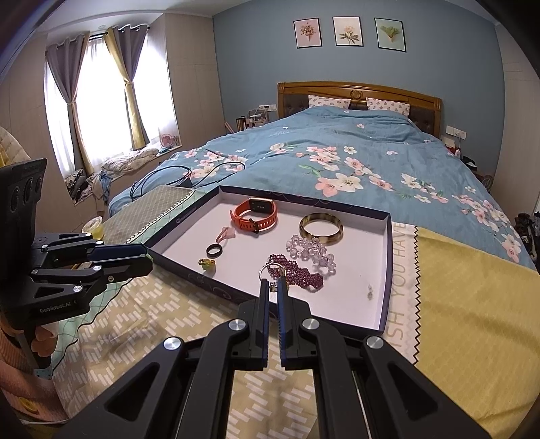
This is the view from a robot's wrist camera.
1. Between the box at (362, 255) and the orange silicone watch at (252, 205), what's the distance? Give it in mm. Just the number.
186
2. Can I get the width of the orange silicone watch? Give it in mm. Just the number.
70
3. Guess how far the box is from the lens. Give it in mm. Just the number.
242
